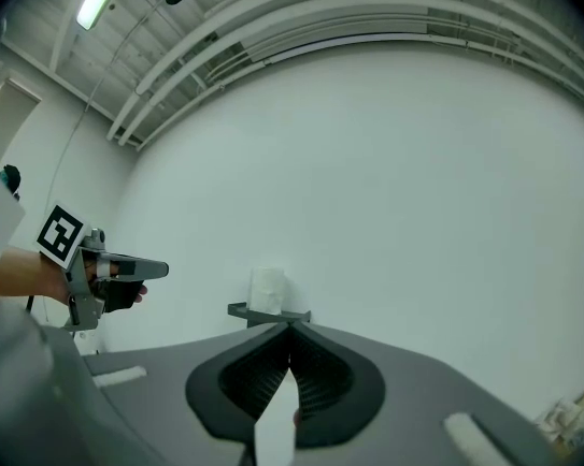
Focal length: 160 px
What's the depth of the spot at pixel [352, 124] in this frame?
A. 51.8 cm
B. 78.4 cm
A. 51.8 cm
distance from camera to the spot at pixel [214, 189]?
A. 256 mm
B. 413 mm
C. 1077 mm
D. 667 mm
D. 667 mm
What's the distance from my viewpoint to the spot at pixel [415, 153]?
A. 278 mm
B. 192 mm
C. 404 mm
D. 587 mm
C. 404 mm
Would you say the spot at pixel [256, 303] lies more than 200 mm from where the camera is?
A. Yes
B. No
A. Yes
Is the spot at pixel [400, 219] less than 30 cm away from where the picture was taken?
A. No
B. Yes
A. No
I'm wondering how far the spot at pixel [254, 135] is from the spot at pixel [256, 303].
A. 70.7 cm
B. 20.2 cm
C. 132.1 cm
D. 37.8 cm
A. 70.7 cm
